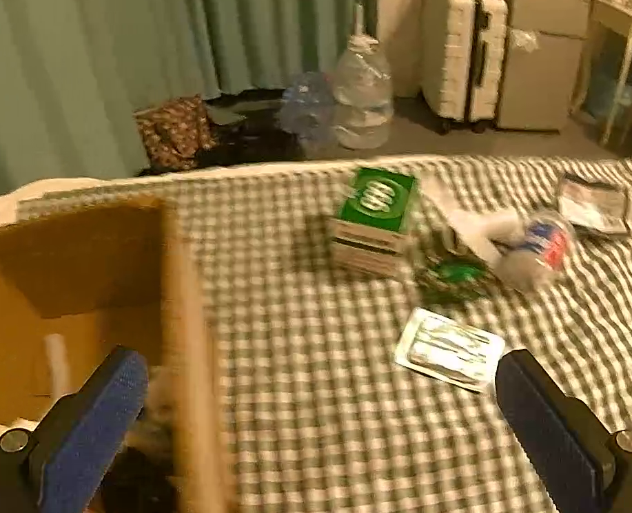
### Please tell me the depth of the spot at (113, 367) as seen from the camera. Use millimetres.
Roughly 93 mm from the viewpoint.

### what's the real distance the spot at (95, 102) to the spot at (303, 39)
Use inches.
About 47.8 in apart.

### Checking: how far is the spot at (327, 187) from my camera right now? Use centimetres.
Roughly 54.3 cm from the viewpoint.

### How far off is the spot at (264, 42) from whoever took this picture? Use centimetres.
The spot at (264, 42) sits about 187.4 cm away.

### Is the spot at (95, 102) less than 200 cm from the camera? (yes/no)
yes

